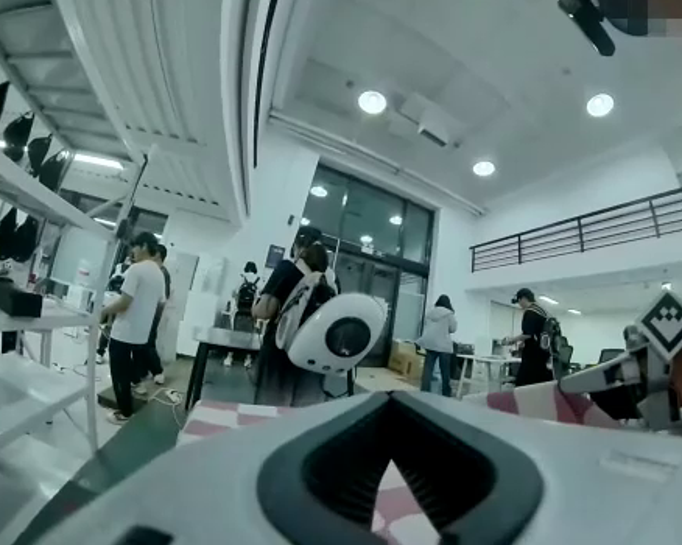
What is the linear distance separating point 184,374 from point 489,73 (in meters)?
6.677

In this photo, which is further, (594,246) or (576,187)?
(576,187)

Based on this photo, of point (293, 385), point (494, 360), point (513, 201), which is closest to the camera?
point (293, 385)

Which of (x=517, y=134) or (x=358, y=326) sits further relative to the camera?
(x=517, y=134)

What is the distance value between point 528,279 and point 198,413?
5.644 metres

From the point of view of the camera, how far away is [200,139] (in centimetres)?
229.1

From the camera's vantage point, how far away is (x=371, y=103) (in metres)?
3.681

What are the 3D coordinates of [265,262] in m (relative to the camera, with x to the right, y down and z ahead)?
(-1.369, -0.185, 4.239)

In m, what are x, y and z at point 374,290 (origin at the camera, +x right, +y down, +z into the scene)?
(0.738, 0.399, 5.152)

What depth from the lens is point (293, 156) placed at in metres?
4.701

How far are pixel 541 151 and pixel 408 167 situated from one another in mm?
3292

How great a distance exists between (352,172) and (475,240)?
3863 millimetres

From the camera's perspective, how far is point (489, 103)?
352.3 centimetres

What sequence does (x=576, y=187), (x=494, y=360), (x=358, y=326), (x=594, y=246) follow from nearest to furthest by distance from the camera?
1. (x=358, y=326)
2. (x=494, y=360)
3. (x=594, y=246)
4. (x=576, y=187)

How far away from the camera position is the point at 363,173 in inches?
204.83

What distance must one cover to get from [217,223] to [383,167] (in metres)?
3.747

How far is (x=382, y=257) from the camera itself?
529.3 centimetres

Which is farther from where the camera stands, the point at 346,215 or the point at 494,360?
the point at 346,215

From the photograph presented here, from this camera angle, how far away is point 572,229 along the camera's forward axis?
3.314 m

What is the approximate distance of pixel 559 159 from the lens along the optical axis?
12.352 feet

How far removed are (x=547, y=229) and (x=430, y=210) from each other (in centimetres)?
305.2

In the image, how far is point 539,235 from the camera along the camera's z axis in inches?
158.60

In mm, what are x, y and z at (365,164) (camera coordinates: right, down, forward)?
(509, -2518, 5164)
